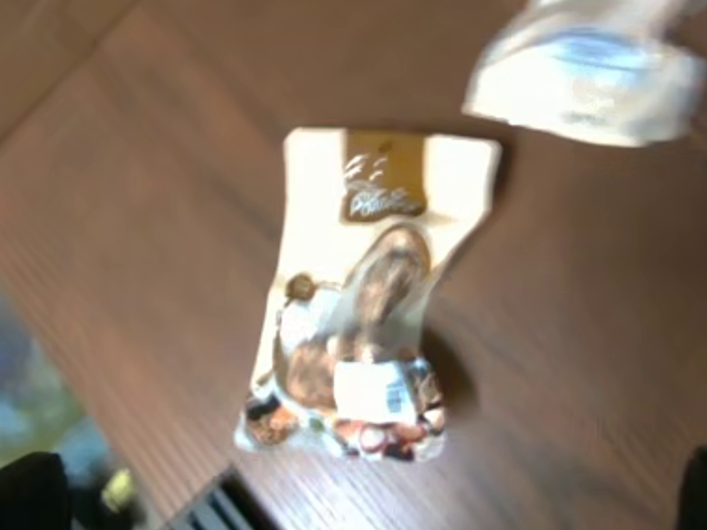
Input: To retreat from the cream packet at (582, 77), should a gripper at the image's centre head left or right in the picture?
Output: left
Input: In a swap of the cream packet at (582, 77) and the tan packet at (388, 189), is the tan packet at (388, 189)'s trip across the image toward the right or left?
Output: right
